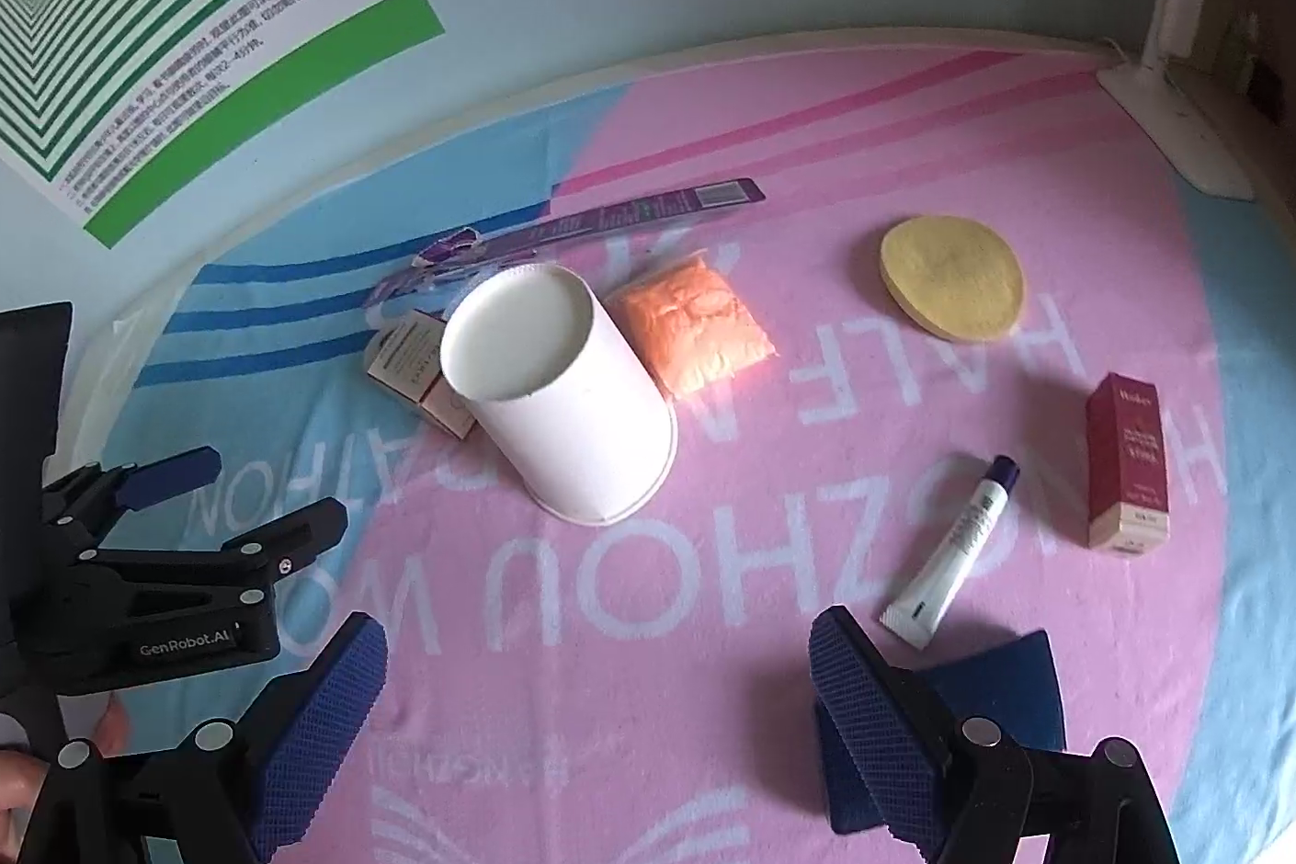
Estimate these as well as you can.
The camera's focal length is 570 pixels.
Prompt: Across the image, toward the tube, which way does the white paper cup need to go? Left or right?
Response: Right

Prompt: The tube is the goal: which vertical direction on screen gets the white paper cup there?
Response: Down

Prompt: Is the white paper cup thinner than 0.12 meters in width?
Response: Yep

